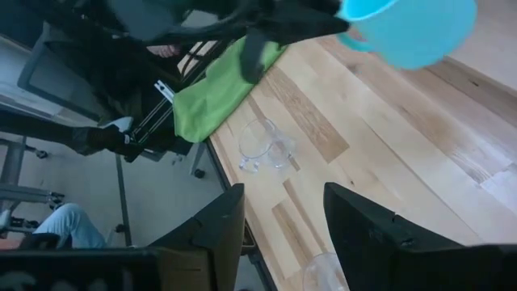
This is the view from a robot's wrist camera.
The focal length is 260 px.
Query: gripper needs to avoid the blue mug seen at (414,31) — move left or right?
Result: left
Query: Using the blue mug seen at (414,31) as the anchor, say whether the handle seen at (245,162) is right or left of it in the image.
Result: left
Query: Picture-wise, is the handle seen at (245,162) up or down from the blue mug seen at (414,31)?
Result: down
Query: Toward the blue mug seen at (414,31): does the handle seen at (245,162) go closer to the camera or farther from the camera?
Result: closer
